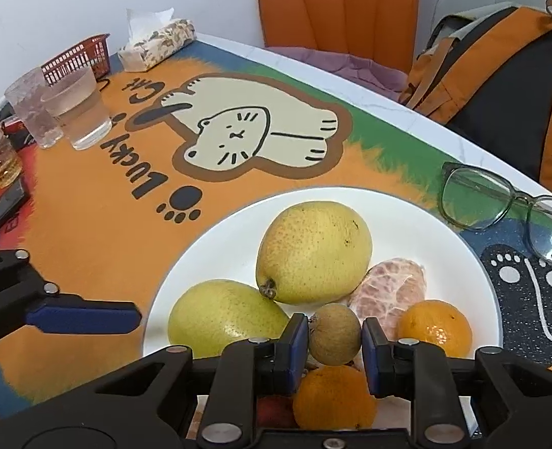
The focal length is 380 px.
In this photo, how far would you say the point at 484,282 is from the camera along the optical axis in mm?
184

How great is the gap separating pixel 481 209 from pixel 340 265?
0.143m

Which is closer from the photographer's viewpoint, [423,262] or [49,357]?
[423,262]

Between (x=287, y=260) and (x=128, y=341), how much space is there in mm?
156

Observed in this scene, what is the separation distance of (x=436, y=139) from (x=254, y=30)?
0.903m

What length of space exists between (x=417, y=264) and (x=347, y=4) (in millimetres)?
953

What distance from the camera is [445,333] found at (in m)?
0.166

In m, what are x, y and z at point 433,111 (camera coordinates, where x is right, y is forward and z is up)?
(0.232, 0.518, 0.172)

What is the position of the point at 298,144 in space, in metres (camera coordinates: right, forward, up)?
(0.022, 0.374, 0.079)

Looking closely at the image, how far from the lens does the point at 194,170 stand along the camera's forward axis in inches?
15.30

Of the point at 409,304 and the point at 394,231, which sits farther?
the point at 394,231

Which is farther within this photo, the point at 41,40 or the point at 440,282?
the point at 41,40

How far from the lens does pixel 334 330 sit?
5.42 inches

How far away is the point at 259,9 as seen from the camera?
3.314 ft

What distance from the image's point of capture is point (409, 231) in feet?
0.755

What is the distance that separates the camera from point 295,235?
0.659 ft

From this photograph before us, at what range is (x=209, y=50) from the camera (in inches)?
25.47
